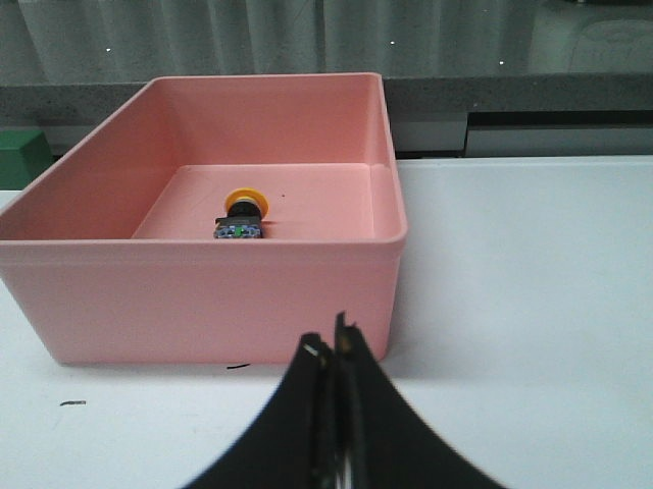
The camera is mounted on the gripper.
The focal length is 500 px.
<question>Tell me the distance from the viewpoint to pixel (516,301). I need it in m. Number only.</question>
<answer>0.367</answer>
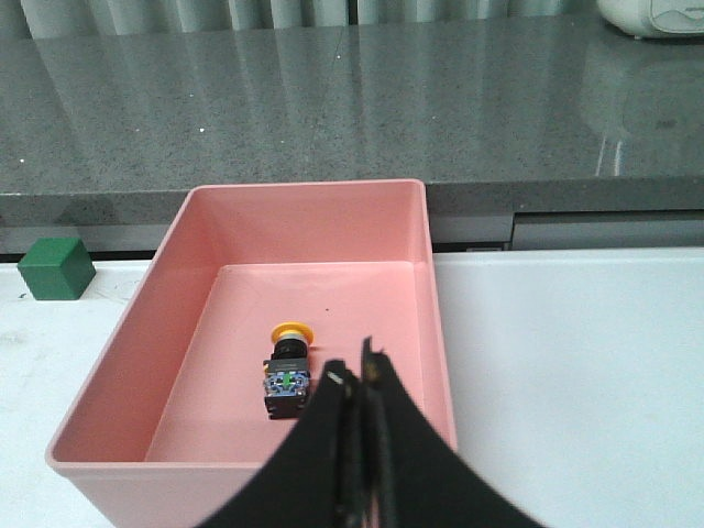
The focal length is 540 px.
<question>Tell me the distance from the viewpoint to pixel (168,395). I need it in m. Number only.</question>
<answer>0.464</answer>
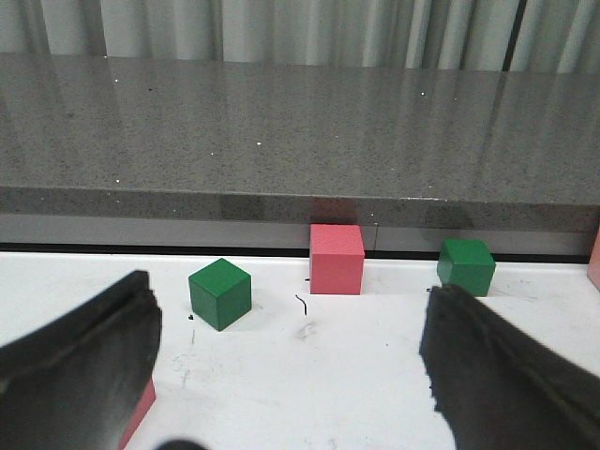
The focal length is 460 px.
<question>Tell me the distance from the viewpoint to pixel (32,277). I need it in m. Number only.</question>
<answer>0.551</answer>
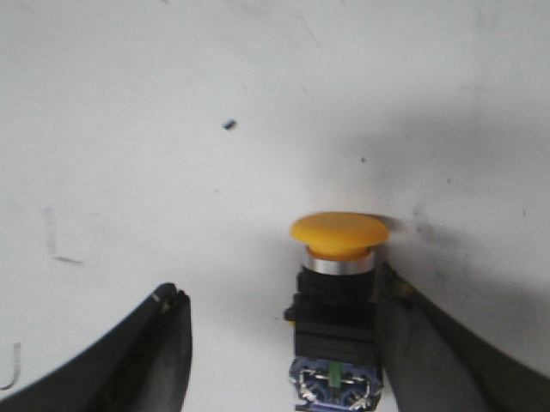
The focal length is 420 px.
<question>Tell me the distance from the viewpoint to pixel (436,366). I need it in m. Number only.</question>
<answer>0.078</answer>
